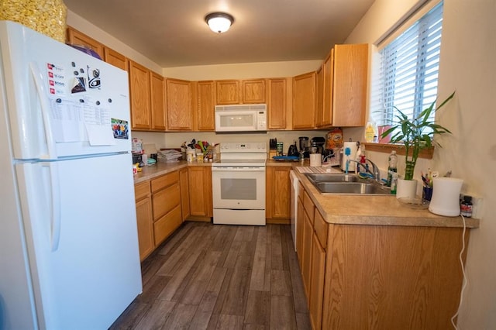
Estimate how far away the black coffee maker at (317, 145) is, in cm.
304.7
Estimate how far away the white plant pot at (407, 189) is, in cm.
117.3
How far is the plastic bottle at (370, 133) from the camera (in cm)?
190.4
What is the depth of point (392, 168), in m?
1.467
